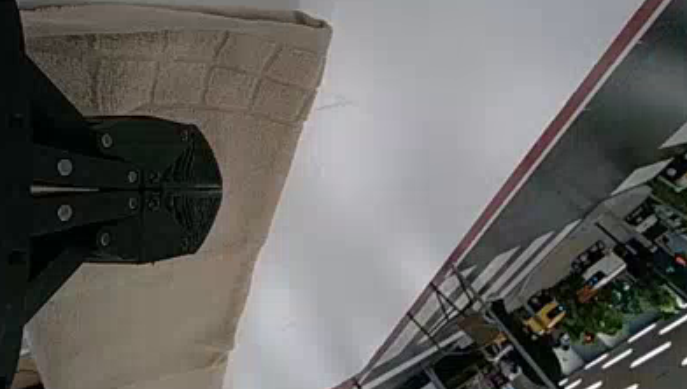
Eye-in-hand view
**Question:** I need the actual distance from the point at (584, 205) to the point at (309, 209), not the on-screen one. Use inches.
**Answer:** 238.9

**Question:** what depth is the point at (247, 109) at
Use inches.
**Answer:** 9.9

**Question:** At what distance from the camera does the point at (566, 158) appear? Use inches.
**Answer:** 136.3

